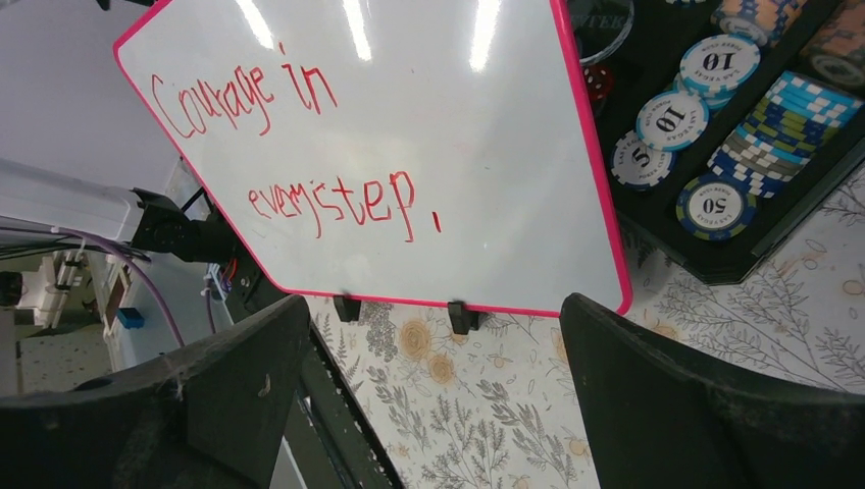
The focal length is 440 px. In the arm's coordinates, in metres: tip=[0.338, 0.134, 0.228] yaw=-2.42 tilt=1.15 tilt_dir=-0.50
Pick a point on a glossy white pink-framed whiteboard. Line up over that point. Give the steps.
Glossy white pink-framed whiteboard: pixel (376, 124)
Going straight down, the gripper lands at: (624, 310)
Error right in the image ≈ -0.111 m
Error up in the image ≈ 0.125 m
Image right, in the arm's axes = (cos(yaw), sin(yaw)) = (cos(-2.42), sin(-2.42)) = (-0.751, -0.661)
Image up, in the arm's axes = (-sin(yaw), cos(yaw)) = (0.661, -0.751)
Move = error right × image right + error up × image up = -0.111 × (-0.751, -0.661) + 0.125 × (0.661, -0.751) = (0.166, -0.021) m
Goal = tip + move = (0.338, 0.134) + (0.166, -0.021) = (0.504, 0.113) m
Distance to move = √(0.166² + (-0.021)²) = 0.167 m
Lined up before moving (within 0.02 m)? 0.167 ≥ 0.02, so no
